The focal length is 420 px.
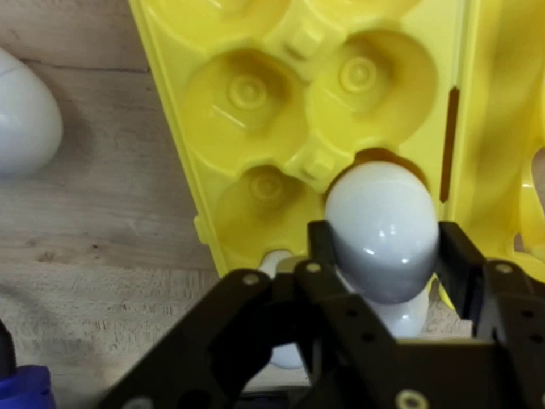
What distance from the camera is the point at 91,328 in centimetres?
26.1

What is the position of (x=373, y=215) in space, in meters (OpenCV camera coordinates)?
(0.037, 0.004, 0.148)

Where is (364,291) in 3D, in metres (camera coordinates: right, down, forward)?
(0.034, 0.033, 0.153)

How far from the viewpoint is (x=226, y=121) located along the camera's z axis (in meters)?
0.166

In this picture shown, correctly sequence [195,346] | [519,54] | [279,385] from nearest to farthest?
[195,346]
[519,54]
[279,385]

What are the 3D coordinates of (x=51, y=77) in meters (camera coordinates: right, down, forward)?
(-0.088, -0.051, 0.175)

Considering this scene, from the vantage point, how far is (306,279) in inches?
4.69

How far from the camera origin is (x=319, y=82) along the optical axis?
15.7 cm

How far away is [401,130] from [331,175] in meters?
0.033

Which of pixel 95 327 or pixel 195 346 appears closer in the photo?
pixel 195 346

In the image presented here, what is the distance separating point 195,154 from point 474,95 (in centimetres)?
11.3

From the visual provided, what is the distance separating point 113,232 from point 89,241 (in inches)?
0.55

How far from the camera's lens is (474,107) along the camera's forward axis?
16.6 centimetres

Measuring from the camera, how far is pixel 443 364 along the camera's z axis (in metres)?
0.086

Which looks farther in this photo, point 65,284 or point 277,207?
point 65,284

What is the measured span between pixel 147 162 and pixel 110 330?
0.123m

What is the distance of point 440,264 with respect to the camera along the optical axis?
15.6cm

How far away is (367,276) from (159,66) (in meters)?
0.101

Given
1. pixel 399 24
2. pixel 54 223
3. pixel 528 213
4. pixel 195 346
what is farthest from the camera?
pixel 54 223

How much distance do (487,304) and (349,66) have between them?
0.328 feet

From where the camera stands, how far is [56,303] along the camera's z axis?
0.248 metres

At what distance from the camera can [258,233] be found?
0.191 meters
